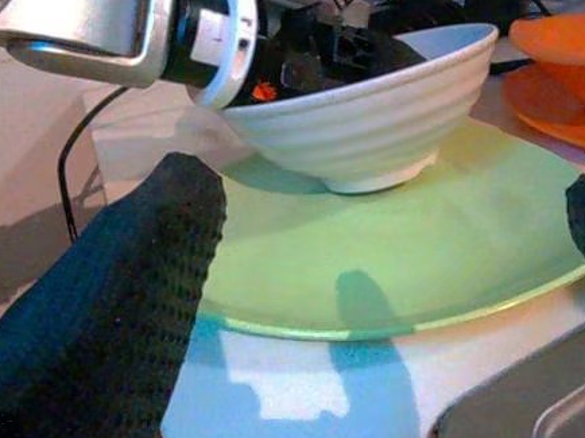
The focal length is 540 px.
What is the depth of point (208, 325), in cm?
21.4
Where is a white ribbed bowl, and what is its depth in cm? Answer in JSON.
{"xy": [365, 135], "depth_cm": 24.2}
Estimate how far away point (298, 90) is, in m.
0.25
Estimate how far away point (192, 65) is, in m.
0.24
